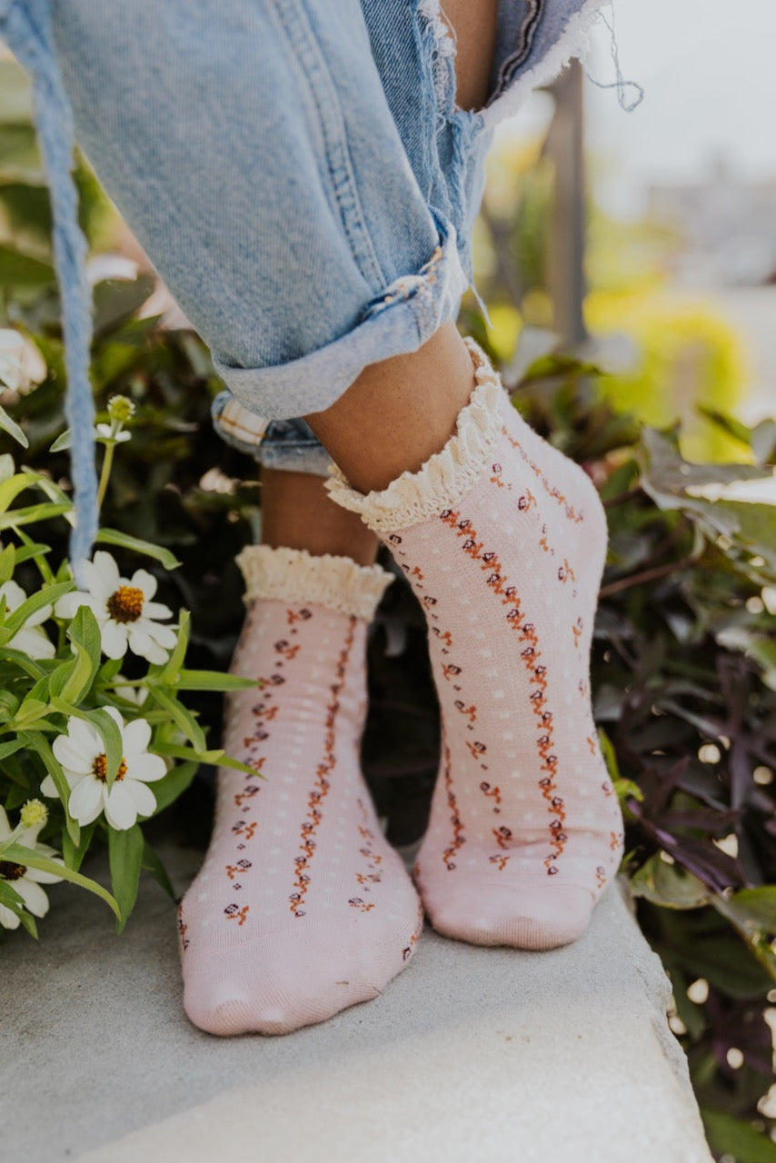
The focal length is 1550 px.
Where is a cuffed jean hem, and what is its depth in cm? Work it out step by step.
Pixel: (360, 343)
Endpoints: (250, 411), (464, 273)
Size in the image = sqrt((464 - 250)^2 + (411 - 273)^2) = 255 px
True size: about 10.1 cm
Distance = focal length * true size / size in the image = 1550 * 10.1 / 255 = 61.4 cm
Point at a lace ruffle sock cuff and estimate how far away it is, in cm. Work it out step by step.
Pixel: (313, 580)
Endpoints: (237, 564), (384, 592)
Size in the image = sqrt((384 - 237)^2 + (592 - 564)^2) = 150 px
True size: about 7.7 cm
Distance = focal length * true size / size in the image = 1550 * 7.7 / 150 = 79.6 cm
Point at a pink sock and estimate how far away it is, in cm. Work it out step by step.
Pixel: (506, 675)
Endpoints: (473, 344), (530, 945)
Size in the image = sqrt((530 - 473)^2 + (945 - 344)^2) = 604 px
True size: about 27.8 cm
Distance = focal length * true size / size in the image = 1550 * 27.8 / 604 = 71.3 cm
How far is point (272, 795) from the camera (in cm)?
74.2
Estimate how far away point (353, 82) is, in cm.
58.2
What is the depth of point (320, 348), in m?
0.61
